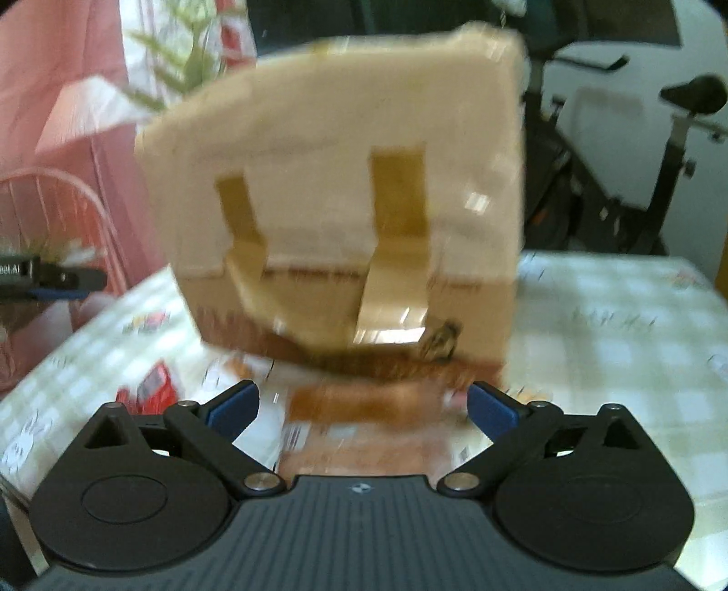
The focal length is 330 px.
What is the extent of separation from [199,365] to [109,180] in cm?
46.4

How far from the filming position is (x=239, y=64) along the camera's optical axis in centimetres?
67.7

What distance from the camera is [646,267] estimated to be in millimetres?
327

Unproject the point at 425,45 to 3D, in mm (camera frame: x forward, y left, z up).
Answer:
(123, -30, 119)

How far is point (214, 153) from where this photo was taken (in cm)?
19.4

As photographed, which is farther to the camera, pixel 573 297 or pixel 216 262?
pixel 573 297

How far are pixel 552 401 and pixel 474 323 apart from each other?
0.089m

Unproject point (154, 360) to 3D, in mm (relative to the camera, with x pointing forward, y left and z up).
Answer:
(326, 231, -67)

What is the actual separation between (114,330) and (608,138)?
159.2 centimetres

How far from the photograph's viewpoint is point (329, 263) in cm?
20.6

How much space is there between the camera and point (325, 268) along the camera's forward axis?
0.209 metres

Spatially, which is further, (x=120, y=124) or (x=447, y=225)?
(x=120, y=124)

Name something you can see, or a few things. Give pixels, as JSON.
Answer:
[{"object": "brown packet", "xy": [364, 437]}, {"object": "exercise bike", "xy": [666, 182]}]

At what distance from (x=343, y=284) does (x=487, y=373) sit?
110mm

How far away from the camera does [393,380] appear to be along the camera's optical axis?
24.2 centimetres

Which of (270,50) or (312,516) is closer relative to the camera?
(312,516)

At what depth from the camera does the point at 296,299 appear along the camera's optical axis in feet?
0.773

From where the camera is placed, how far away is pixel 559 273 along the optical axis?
0.349 m
